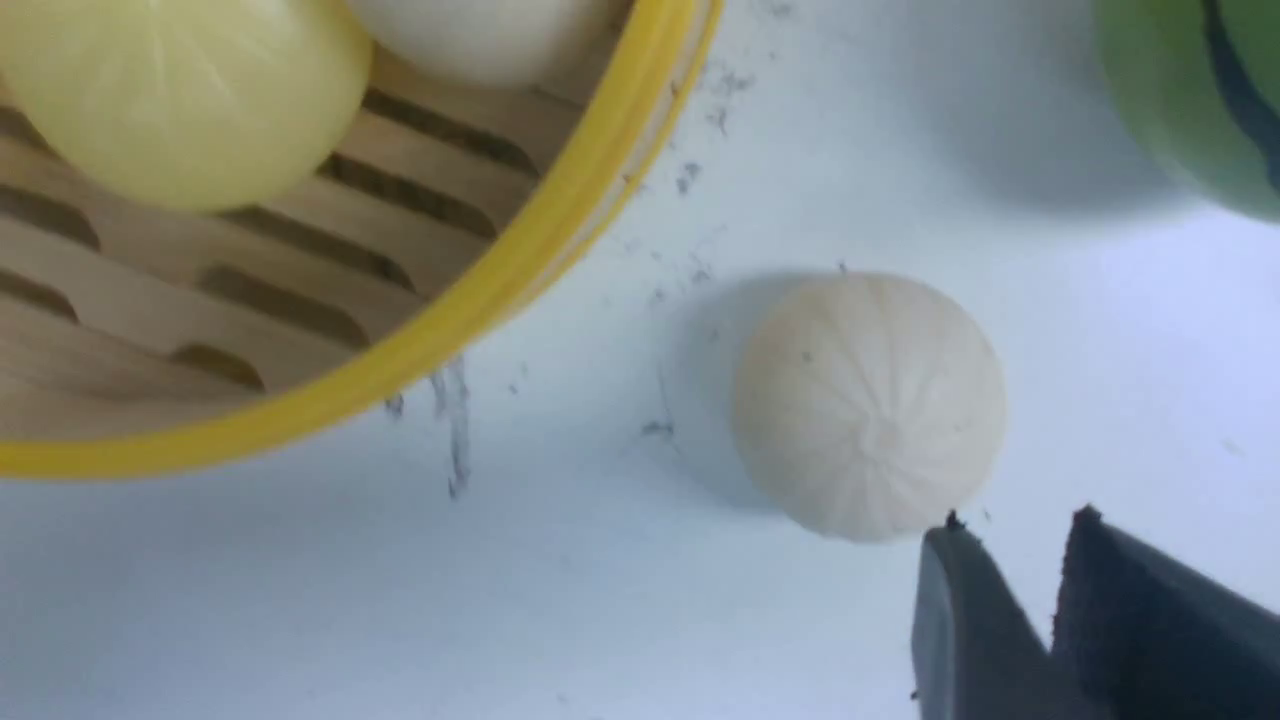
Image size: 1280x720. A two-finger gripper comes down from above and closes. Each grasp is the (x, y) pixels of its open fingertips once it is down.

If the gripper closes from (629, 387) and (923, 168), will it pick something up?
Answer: No

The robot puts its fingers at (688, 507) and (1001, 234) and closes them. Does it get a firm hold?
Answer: Yes

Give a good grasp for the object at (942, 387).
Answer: [[712, 493], [1006, 284]]

